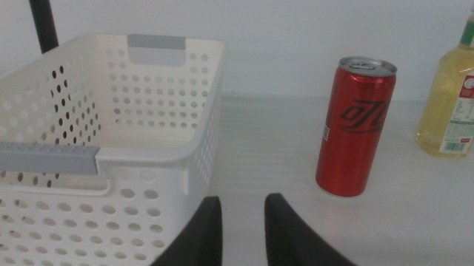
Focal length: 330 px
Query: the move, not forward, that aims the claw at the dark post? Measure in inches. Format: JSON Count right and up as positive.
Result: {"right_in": -9.0, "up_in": 1.7}
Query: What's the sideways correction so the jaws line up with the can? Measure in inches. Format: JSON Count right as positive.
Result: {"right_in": 4.3}
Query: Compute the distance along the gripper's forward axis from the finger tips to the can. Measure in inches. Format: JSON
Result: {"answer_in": 8.0}
